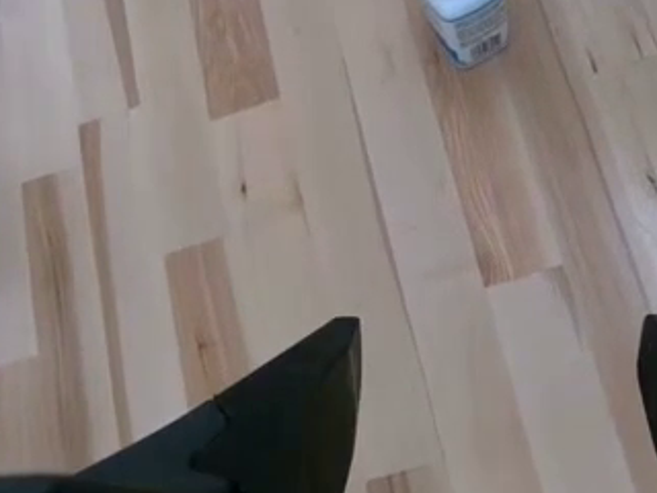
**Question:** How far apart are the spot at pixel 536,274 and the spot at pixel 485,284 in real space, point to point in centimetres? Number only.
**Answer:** 2.8

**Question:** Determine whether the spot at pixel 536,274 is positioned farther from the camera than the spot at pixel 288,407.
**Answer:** yes

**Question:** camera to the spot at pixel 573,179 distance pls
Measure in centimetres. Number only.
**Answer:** 35.0

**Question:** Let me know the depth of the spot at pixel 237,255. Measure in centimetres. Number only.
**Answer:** 40.4

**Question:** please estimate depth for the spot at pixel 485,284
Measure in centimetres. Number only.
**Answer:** 35.4

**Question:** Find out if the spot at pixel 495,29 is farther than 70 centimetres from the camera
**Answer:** no

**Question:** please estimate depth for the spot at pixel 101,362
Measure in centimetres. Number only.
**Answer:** 41.7

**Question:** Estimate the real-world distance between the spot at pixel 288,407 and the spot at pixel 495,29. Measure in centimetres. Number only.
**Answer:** 32.7

